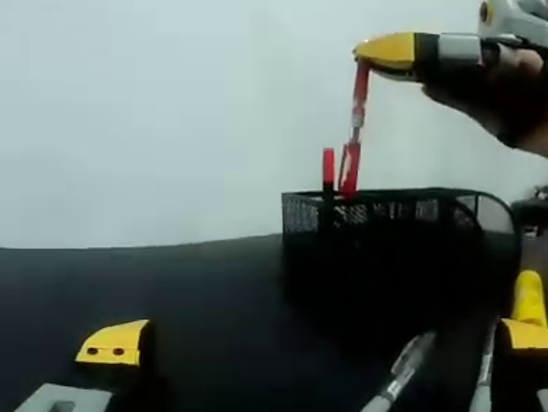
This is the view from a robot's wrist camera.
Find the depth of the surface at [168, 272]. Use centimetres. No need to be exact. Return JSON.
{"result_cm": 36}
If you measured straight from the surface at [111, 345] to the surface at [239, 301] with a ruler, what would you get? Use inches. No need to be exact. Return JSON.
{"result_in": 8}
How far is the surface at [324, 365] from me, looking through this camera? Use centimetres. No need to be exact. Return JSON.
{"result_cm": 17}
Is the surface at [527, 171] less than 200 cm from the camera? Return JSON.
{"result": true}
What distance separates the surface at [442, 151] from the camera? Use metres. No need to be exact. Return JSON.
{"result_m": 0.74}
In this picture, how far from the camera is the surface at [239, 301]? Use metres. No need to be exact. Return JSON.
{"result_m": 0.28}
